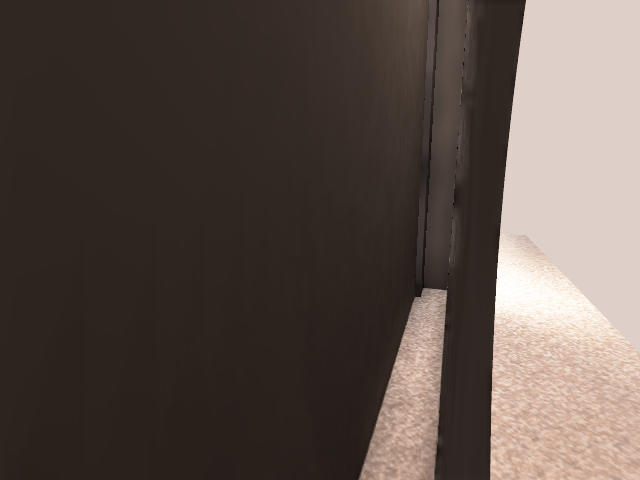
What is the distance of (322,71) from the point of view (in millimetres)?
265

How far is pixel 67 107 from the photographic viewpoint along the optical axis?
0.310ft

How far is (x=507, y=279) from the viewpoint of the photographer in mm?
1328

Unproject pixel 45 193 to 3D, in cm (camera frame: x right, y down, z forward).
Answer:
(-7.0, -1.2, 9.1)

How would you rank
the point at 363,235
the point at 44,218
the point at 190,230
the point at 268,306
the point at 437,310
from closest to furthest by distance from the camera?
the point at 44,218 → the point at 190,230 → the point at 268,306 → the point at 363,235 → the point at 437,310

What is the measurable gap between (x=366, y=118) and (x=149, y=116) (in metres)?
0.317

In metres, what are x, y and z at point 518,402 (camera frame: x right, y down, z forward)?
(0.363, 0.297, 0.649)

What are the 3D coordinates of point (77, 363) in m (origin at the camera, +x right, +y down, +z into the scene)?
(-0.069, 0.035, 0.102)

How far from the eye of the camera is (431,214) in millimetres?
1189

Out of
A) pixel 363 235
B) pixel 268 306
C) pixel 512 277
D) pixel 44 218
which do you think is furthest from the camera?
pixel 512 277

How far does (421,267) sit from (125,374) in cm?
109.1

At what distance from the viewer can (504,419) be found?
606 millimetres

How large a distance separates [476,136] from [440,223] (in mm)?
1201

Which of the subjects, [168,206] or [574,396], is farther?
[574,396]

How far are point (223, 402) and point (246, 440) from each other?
40 mm

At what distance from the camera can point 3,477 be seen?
0.283 feet

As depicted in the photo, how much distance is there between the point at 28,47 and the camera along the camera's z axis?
8.5 centimetres

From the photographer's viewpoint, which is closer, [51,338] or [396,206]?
[51,338]

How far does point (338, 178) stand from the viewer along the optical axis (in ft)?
1.046

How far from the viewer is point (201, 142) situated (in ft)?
0.475

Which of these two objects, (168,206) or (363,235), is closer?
(168,206)

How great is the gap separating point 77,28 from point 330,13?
225 mm

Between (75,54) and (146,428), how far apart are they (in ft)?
0.400
